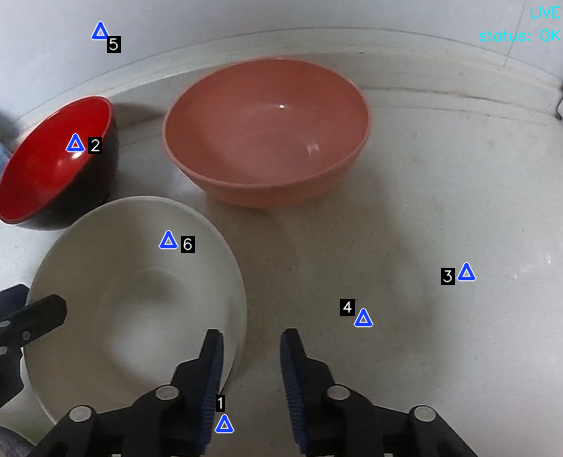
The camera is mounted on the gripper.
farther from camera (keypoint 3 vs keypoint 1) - Keypoint 3
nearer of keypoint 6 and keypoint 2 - Keypoint 6
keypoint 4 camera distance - 6 in
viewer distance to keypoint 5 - 7 in
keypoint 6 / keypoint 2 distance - 6 in
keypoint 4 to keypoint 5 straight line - 11 in
